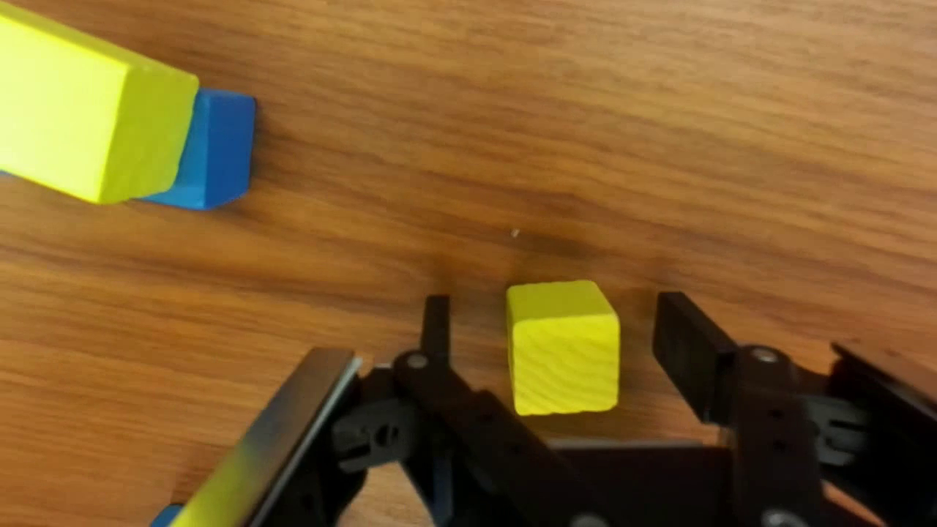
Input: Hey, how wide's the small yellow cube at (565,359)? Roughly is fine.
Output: Approx. 30 millimetres
